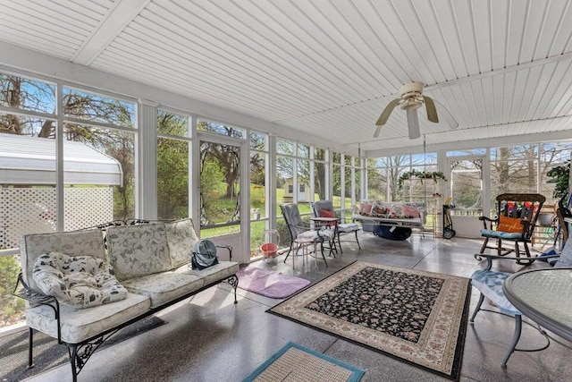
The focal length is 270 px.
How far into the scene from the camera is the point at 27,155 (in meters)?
2.68

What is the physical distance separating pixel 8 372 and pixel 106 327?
2.90 feet

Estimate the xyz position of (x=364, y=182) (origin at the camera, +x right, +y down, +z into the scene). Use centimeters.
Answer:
(270, -31, 920)

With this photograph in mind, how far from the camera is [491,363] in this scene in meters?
2.05

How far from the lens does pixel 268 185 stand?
5492 millimetres

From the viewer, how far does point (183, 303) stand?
316 cm

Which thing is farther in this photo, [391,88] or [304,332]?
[391,88]

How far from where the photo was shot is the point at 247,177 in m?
4.99

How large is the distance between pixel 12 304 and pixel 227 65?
130 inches

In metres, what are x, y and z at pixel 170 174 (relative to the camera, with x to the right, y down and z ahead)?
(-1.69, -0.24, 3.89)

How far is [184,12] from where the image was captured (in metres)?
2.07

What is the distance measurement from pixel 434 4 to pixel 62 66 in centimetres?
358

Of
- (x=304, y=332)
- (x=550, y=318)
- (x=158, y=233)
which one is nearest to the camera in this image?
(x=550, y=318)

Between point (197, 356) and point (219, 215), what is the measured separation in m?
2.64

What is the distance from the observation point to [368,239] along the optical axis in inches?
281

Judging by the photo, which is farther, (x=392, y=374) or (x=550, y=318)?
(x=392, y=374)

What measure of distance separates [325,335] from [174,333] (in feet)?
4.68

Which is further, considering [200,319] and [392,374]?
[200,319]

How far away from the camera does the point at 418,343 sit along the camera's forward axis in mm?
2312

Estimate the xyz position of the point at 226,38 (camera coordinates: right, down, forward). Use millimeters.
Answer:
(-541, -1384, 2422)

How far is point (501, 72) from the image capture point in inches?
118

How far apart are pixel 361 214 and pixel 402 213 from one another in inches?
41.7

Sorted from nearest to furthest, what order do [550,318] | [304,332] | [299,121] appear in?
[550,318]
[304,332]
[299,121]
